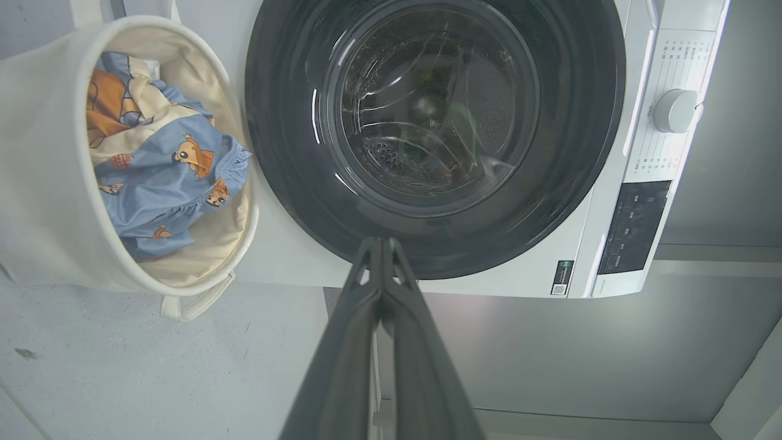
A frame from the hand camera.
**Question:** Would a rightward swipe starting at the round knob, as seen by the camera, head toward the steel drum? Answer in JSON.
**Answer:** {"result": "no"}

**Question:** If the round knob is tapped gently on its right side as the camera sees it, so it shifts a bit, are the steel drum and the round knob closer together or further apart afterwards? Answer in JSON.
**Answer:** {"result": "closer together"}

